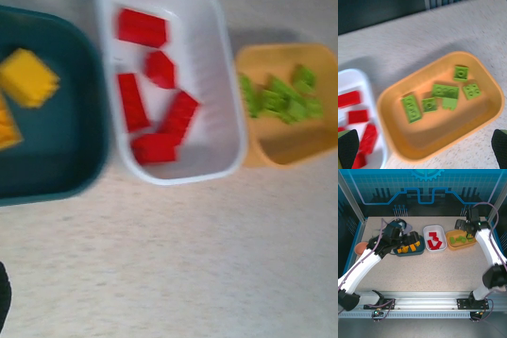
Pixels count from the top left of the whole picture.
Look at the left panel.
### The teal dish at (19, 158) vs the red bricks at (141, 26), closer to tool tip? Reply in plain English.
The teal dish is nearest.

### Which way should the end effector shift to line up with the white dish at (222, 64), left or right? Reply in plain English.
Right, no doubt.

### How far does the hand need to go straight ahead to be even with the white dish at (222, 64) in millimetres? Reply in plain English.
Around 377 millimetres to go.

